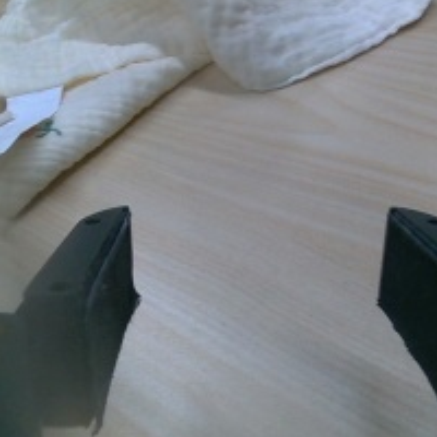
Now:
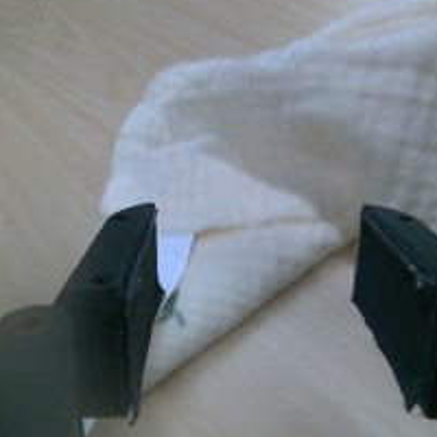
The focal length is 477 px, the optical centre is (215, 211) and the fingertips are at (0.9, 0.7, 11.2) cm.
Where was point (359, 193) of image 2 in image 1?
[193, 34]
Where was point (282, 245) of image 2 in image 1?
[136, 73]
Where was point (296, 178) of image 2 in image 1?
[141, 35]
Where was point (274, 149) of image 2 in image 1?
[121, 18]
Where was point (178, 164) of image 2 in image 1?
[44, 49]
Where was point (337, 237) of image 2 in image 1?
[180, 65]
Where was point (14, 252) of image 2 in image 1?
out of view
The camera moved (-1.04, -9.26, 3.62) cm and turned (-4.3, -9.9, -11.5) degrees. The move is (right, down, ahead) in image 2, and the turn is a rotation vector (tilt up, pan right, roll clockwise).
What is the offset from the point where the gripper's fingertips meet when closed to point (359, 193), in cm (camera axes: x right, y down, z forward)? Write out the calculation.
In image 1: (193, 34)
Lens distortion: small
Corrected for the turn = (193, 34) rotated by (4.3, 9.9, 11.5) degrees = (317, -3)
Shift in y = -3 - 193 = -196 px
Pixels from centre = -3 - 211 = -214 px
Depth = (focal length * move down - pixels from centre * move ahead) / shift = (477 * (-9.26) - (-214) * 3.62) / (-196) = (-4417.02 - (-774.68)) / (-196) = -3642.34 / (-196) = 18.6 cm
Right of the camera = (x - centre x) * depth / focal length = (359 - 215) * 18.6 / 477 = 5.6 cm
Down from the camera = (y - centre y) * depth / focal length = (193 - 211) * 18.6 / 477 = -0.7 cm
Offset = (right, down, depth) - fingertips = (5.6, -0.7, 18.6) - (0.9, 0.7, 11.2) = (4.7, -1.4, 7.4) cm
Would the fingertips close on that exact spot? no
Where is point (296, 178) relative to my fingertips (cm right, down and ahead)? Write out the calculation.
In image 1: (141, 35)
Lens distortion: small
Corrected for the turn = (141, 35) rotated by (4.3, 9.9, 11.5) degrees = (264, -9)
Shift in y = -9 - 178 = -187 px
Pixels from centre = -9 - 211 = -220 px
Depth = (focal length * move down - pixels from centre * move ahead) / shift = (477 * (-9.26) - (-220) * 3.62) / (-187) = (-4417.02 - (-796.4)) / (-187) = -3620.62 / (-187) = 19.4 cm
Right of the camera = (x - centre x) * depth / focal length = (296 - 215) * 19.4 / 477 = 3.3 cm
Down from the camera = (y - centre y) * depth / focal length = (178 - 211) * 19.4 / 477 = -1.3 cm
Offset = (right, down, depth) - fingertips = (3.3, -1.3, 19.4) - (0.9, 0.7, 11.2) = (2.4, -2.0, 8.2) cm
Would the fingertips close on that exact spot? no
